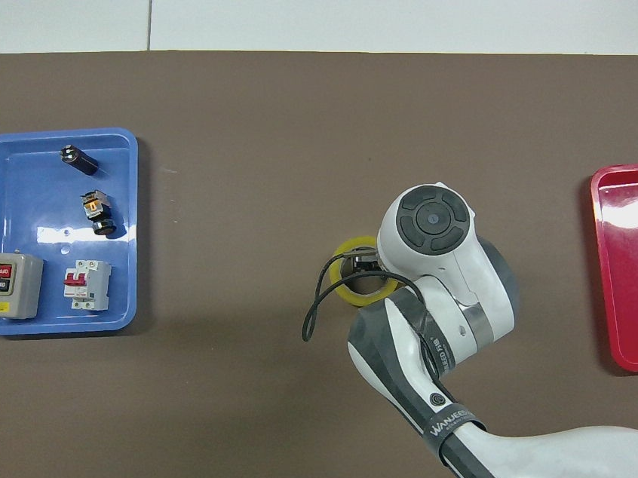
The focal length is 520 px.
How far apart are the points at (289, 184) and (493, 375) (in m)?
0.464
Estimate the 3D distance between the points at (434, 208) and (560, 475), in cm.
24.5
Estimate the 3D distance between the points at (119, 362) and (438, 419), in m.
0.606
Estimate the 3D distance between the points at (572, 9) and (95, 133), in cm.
85.0
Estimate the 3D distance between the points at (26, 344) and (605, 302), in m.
0.939
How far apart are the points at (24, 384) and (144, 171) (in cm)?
39.7
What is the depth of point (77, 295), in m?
0.787
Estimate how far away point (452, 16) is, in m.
0.914
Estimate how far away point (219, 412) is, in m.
0.838
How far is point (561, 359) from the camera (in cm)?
84.3
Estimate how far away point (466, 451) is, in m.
0.421
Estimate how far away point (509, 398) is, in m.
0.839
